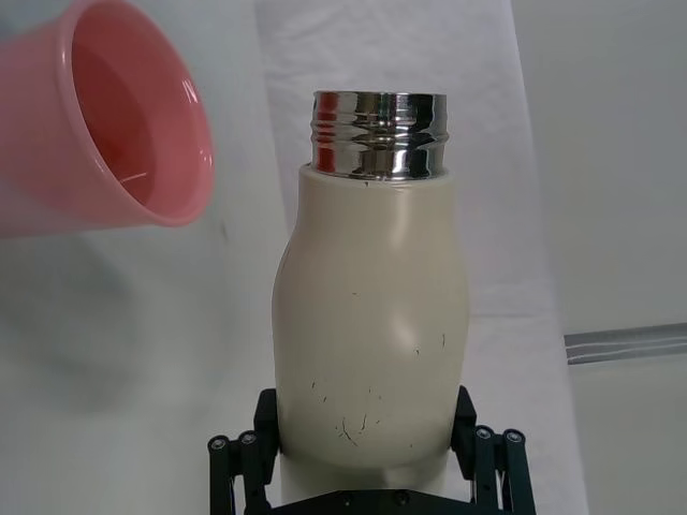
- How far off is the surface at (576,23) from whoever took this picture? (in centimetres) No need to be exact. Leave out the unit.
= 70
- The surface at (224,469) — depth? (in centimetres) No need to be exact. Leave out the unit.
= 14
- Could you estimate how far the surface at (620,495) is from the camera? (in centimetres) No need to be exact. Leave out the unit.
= 73
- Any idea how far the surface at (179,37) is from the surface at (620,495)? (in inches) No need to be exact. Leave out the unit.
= 36
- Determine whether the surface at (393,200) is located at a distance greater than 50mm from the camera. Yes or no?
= yes
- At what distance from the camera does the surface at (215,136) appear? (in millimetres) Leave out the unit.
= 353
